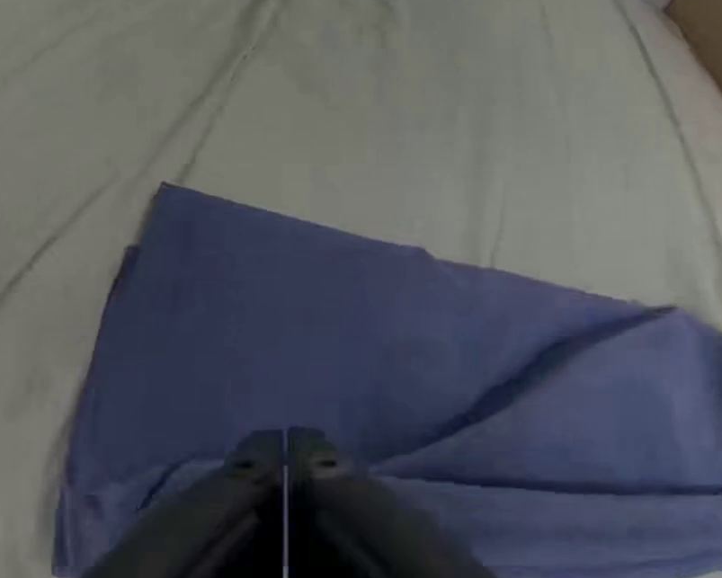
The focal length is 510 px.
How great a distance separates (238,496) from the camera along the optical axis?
0.275ft

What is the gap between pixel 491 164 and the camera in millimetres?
342

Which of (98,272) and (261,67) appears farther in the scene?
(261,67)

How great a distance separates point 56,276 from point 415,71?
0.29m

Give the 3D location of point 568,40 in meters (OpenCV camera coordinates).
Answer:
(0.261, -0.287, 0.541)

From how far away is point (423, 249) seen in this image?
271 millimetres

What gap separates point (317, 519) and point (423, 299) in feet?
0.58

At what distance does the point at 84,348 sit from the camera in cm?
17.8

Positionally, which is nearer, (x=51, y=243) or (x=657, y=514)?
(x=51, y=243)

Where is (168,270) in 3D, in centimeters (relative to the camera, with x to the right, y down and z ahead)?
(-8.1, -0.7, 20.7)

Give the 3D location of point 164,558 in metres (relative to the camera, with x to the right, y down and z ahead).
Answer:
(-0.027, 0.041, 0.067)

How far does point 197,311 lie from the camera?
8.02 inches

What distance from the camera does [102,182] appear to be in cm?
21.4

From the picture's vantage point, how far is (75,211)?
20.1cm

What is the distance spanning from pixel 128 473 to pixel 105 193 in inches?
4.95

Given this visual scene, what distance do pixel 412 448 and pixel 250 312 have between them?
9.0cm

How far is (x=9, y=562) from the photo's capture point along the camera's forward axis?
13.1cm

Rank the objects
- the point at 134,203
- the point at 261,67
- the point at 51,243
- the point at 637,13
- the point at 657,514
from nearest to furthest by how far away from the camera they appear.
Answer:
the point at 51,243 → the point at 134,203 → the point at 657,514 → the point at 261,67 → the point at 637,13

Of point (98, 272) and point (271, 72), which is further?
point (271, 72)

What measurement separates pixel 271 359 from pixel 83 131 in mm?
147

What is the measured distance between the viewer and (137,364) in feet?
0.60

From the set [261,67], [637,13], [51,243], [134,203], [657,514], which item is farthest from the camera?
[637,13]

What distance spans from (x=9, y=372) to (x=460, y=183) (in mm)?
269
